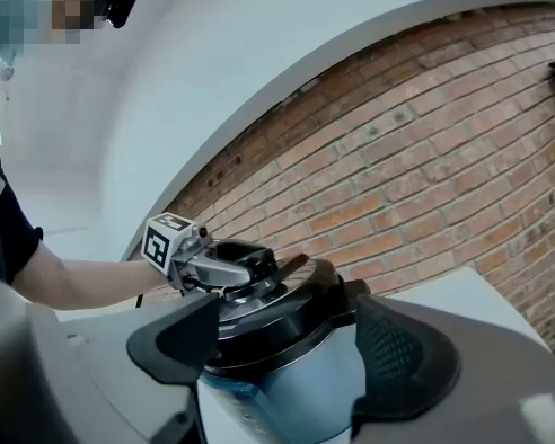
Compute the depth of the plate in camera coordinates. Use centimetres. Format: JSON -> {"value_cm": null}
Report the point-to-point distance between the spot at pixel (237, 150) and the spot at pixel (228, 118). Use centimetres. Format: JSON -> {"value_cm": 16.9}
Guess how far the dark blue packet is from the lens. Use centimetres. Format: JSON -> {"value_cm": null}
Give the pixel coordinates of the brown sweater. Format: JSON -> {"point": null}
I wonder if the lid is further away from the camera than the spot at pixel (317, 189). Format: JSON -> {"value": false}
